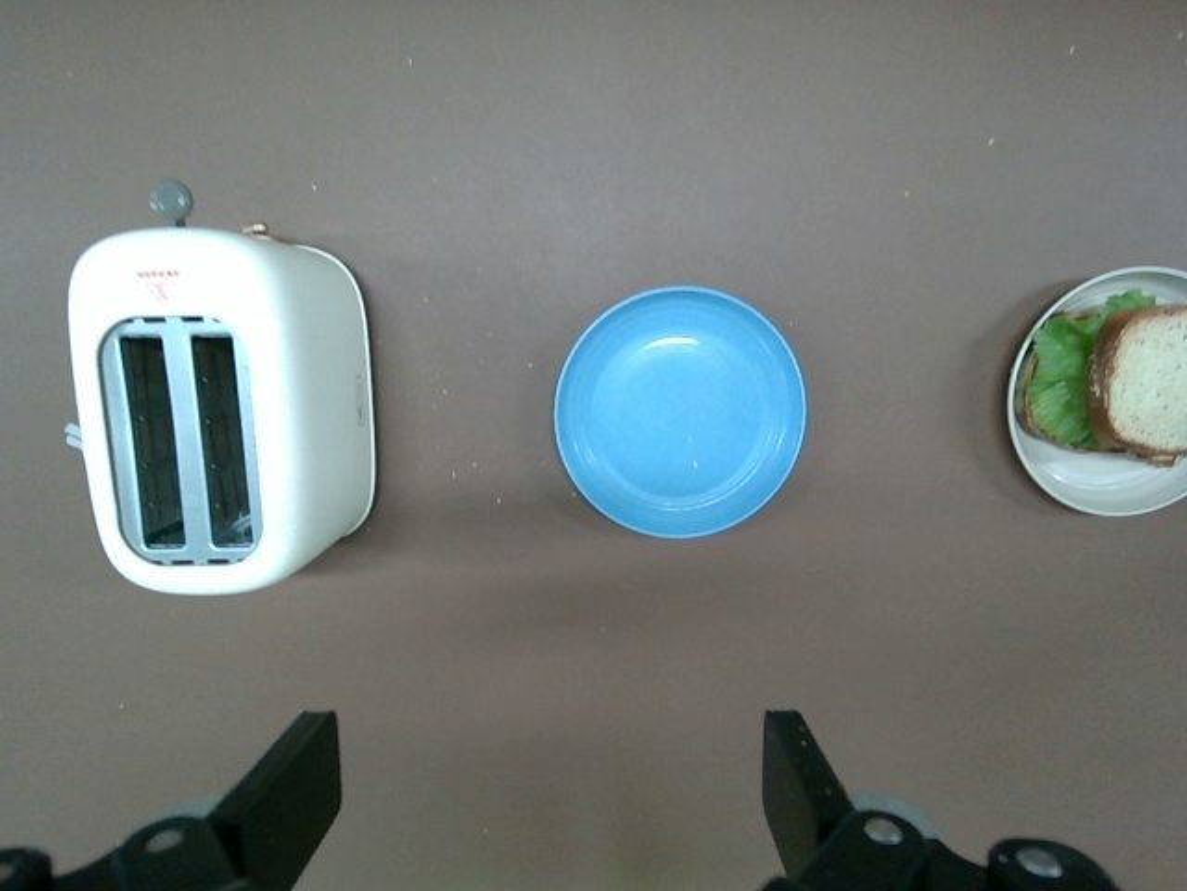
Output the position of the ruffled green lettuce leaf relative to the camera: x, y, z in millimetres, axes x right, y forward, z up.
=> [359, 558, 49]
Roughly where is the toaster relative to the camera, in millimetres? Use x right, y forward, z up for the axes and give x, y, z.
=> [-231, 434, 58]
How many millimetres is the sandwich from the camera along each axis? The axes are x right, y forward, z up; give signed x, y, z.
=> [365, 516, 52]
